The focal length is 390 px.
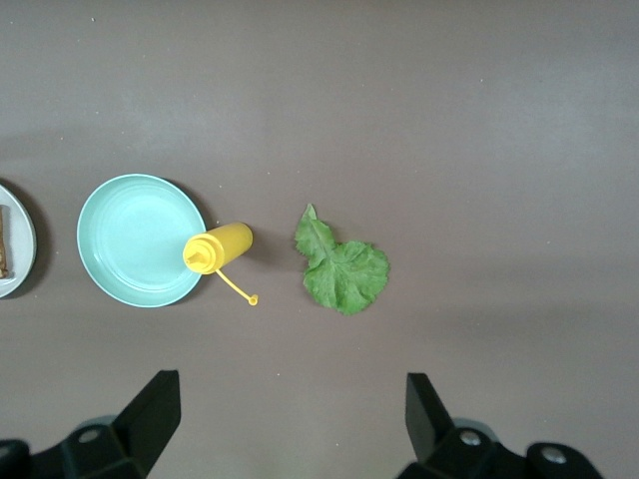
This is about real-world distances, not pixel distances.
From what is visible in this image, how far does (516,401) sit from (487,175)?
0.349 m

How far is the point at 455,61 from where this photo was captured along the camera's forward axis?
514mm

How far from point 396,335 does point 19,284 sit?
58.5 centimetres

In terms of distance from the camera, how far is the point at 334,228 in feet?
1.851

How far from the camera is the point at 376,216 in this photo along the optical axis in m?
0.557

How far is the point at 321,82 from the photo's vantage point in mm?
531

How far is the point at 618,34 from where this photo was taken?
496 mm

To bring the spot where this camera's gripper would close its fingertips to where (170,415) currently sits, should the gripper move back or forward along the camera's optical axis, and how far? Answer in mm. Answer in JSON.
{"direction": "back", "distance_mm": 22}

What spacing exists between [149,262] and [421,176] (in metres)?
0.424

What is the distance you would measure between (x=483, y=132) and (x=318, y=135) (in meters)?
0.228

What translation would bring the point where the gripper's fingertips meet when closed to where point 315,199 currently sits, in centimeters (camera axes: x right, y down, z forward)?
(0.1, -12.1, 39.5)

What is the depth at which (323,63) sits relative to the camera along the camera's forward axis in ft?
1.729

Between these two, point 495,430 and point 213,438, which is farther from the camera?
point 213,438

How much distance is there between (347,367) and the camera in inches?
23.59

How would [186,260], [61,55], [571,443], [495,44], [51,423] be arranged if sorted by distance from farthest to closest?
[51,423] → [571,443] → [61,55] → [495,44] → [186,260]

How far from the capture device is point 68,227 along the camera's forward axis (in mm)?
594

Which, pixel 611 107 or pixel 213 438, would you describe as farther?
pixel 213 438

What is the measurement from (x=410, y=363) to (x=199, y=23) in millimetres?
580

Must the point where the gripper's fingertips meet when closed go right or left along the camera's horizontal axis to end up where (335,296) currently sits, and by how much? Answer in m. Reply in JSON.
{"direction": "right", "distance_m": 0.031}

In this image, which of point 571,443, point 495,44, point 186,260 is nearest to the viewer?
point 186,260

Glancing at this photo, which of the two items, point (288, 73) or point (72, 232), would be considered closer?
point (288, 73)

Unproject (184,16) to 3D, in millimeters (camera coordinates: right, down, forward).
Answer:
(-191, -312, 530)

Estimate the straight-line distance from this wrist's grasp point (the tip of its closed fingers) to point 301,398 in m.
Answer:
0.489

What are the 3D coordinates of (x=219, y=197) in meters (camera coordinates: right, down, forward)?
(-0.151, -0.065, 0.568)

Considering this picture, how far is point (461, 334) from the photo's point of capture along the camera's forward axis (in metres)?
0.576

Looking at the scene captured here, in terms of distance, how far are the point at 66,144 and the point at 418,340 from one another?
60.6cm

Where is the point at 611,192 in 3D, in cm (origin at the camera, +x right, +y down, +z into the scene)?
(39.9, -6.8, 52.7)
